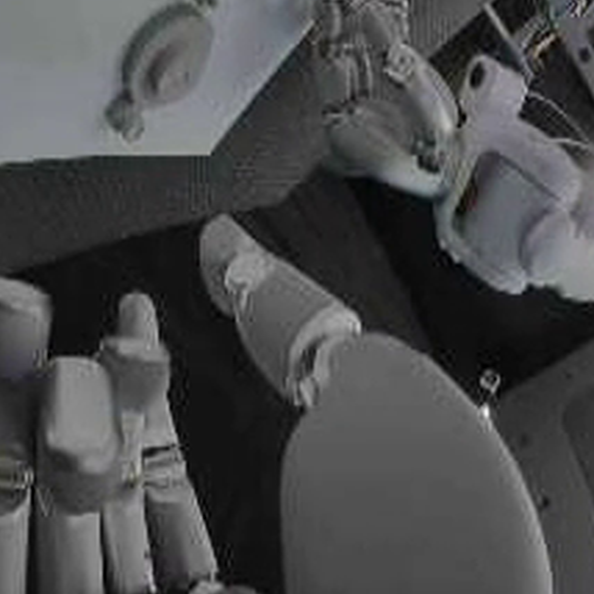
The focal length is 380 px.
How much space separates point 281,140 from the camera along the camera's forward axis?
527 millimetres

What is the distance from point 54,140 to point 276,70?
220 millimetres

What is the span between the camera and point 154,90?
203 mm

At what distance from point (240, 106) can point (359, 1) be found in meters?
0.151

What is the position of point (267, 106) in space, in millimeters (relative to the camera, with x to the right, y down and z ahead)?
(-27, -168, 399)

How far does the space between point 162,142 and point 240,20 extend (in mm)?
105

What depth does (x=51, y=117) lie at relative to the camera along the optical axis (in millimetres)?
173

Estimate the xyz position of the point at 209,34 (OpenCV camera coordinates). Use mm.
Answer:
(-47, -130, 208)

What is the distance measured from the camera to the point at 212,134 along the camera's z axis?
1.166 ft

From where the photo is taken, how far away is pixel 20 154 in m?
0.171

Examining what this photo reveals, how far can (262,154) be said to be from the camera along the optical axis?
513mm

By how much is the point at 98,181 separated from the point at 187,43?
4.84 inches

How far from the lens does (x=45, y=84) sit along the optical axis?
0.503ft

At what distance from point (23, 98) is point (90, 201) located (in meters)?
0.133

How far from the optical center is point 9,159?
16.6cm

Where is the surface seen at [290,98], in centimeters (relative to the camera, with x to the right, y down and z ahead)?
(-0.3, -18.6, 42.6)

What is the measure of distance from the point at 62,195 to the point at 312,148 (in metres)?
0.502

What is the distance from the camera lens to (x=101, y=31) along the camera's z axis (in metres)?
0.159

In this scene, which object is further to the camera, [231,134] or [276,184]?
[276,184]
